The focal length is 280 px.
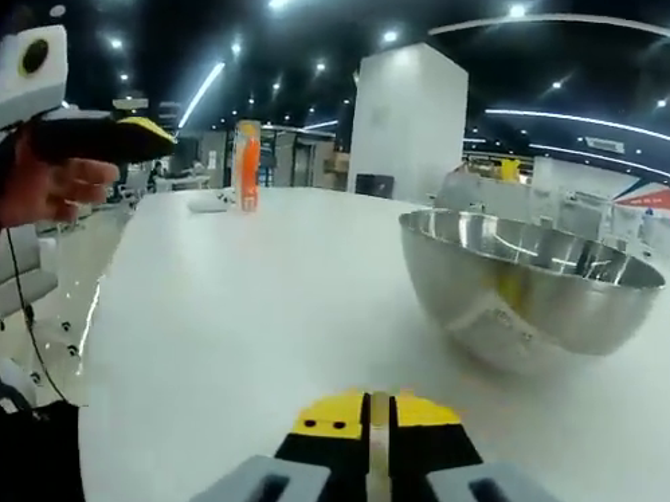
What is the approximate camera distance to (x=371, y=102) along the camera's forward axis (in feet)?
10.591

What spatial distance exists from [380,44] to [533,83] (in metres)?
2.422

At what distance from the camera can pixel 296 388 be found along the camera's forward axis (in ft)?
0.522

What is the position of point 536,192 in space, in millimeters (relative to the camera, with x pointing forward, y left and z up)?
(1874, -1640, 507)

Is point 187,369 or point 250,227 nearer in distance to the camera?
point 187,369

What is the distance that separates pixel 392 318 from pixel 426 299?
0.324 ft

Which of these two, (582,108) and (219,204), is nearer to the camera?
(219,204)

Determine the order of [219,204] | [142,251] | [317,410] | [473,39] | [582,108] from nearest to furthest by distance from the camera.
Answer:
[317,410], [142,251], [219,204], [473,39], [582,108]

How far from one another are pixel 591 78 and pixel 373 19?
304.7 centimetres

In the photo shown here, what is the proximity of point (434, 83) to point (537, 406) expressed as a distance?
3.609m

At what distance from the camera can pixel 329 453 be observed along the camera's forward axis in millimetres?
68

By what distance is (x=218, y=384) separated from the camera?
0.505 feet

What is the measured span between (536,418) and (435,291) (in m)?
0.108

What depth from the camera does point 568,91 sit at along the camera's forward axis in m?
2.701

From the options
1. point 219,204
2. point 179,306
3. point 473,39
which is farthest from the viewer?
point 473,39

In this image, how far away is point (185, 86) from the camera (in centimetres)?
454.4

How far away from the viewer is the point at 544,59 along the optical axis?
2262 millimetres

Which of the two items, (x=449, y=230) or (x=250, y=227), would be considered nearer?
(x=449, y=230)

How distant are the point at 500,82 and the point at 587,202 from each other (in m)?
2.963

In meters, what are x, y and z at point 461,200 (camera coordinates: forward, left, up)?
(2.280, -1.094, 0.452)

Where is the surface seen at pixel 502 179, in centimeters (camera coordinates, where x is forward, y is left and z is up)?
(220.5, -151.1, 68.1)

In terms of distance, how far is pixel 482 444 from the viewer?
108 millimetres

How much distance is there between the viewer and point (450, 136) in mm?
3204
